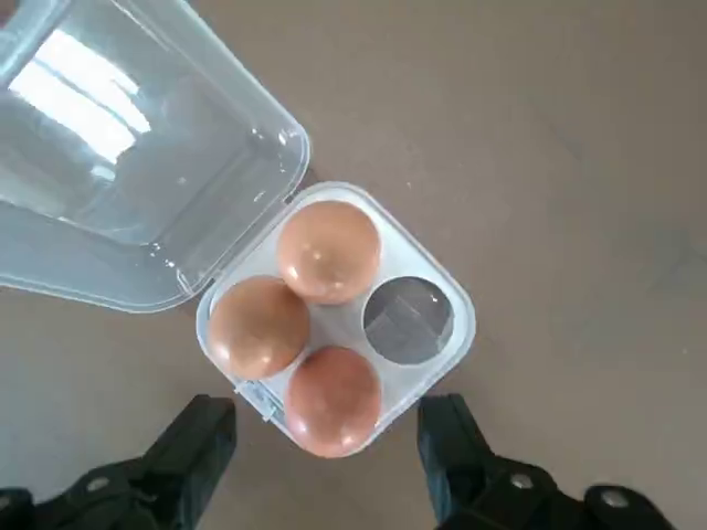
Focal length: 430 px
Input: Estimate how far from the lens the surface at (356,442) is. Roughly is fine. Use a full sentence.
Output: The picture puts the surface at (356,442) at a depth of 18 centimetres.
Input: What's the camera's distance to the surface at (405,315)? Roughly is fine. Use a full sentence.
Output: The depth of the surface at (405,315) is 22 centimetres.
Input: What's the camera depth reading for the surface at (510,199)? Roughly is fine. Use a full sentence.
Output: The estimated depth of the surface at (510,199) from the camera is 22 centimetres.
Input: what depth is the surface at (503,327) at
Roughly is fine. Use a full sentence.
Output: From where the picture was taken, the surface at (503,327) is about 22 centimetres away.
